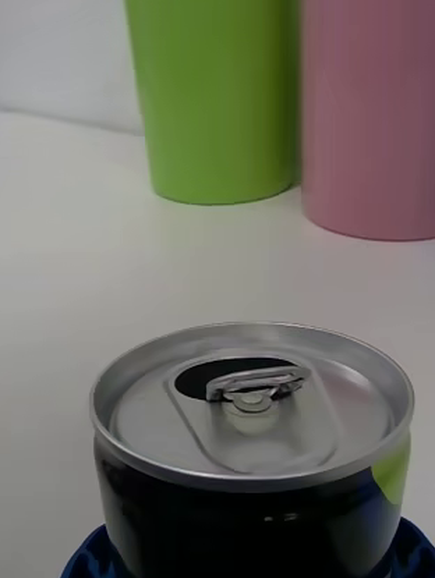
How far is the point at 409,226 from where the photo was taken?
425mm

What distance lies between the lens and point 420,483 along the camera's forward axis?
0.718 ft

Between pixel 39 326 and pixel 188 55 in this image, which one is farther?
pixel 188 55

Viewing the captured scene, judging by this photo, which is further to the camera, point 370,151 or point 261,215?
point 261,215

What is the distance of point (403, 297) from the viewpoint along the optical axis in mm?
354

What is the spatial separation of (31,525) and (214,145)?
1.200 ft

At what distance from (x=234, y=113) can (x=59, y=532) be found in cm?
37.8

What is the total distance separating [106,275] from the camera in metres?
0.407

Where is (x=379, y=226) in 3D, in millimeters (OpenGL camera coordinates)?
(127, 49, -429)

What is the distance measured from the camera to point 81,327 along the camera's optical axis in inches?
13.61

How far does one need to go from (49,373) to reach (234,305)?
0.122m

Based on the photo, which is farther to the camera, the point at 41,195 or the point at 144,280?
the point at 41,195

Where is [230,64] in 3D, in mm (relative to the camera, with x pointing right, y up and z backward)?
(11, 184, -468)

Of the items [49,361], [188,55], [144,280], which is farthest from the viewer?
[188,55]

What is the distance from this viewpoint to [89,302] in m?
0.373

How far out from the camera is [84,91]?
0.811 m

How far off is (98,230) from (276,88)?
19.8 cm

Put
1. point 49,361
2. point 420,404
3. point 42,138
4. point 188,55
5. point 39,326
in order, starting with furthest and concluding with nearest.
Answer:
point 42,138, point 188,55, point 39,326, point 49,361, point 420,404

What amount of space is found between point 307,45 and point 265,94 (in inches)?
3.01

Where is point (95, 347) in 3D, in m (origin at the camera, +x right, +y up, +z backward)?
(-0.071, -0.035, -0.326)

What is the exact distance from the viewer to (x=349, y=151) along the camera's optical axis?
41.6cm

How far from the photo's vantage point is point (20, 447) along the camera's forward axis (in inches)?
10.04

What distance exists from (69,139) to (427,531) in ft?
2.308
